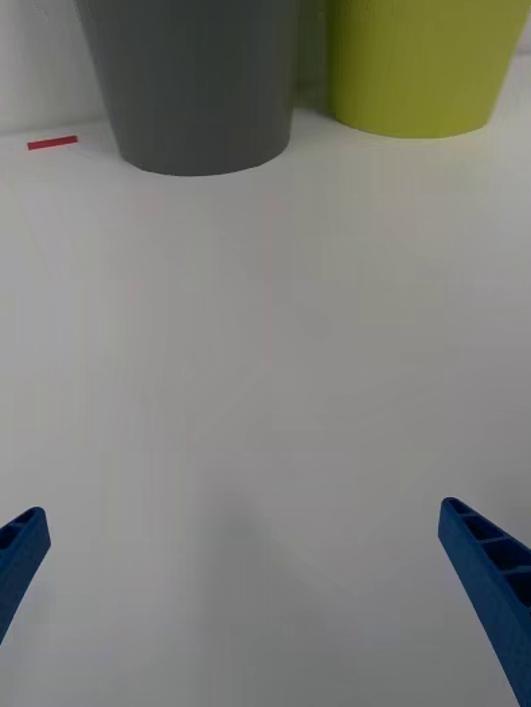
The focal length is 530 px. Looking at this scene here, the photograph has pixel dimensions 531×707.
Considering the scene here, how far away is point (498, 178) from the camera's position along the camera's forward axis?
1.356ft

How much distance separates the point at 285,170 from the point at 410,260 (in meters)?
0.157

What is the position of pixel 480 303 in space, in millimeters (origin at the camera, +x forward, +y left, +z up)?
(297, -119, 28)

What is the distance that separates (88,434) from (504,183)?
1.161ft

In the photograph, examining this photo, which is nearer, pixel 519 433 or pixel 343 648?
pixel 343 648

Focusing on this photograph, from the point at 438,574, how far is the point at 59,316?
0.764 ft

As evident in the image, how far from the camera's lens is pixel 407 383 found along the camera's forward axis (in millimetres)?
253

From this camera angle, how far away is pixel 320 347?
0.273 meters

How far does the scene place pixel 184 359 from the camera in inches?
10.56

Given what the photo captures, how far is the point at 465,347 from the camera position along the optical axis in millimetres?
271

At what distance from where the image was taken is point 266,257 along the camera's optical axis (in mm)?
338

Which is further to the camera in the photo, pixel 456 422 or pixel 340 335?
pixel 340 335

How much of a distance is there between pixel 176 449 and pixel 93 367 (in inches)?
2.83

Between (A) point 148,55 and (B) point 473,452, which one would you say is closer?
(B) point 473,452

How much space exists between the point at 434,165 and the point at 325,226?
13.5 cm

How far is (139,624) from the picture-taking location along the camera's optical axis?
17.2cm

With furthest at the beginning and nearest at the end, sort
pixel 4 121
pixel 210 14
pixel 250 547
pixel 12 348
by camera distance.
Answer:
pixel 4 121 > pixel 210 14 > pixel 12 348 > pixel 250 547

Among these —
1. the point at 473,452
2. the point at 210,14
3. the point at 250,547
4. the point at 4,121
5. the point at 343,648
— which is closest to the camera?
the point at 343,648

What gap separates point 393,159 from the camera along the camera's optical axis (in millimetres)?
445

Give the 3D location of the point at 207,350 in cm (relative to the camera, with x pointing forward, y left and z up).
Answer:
(27.3, 3.0, 0.2)

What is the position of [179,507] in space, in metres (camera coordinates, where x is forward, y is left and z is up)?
(0.205, 0.034, -0.061)

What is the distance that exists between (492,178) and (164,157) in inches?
10.08

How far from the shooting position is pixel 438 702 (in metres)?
0.155
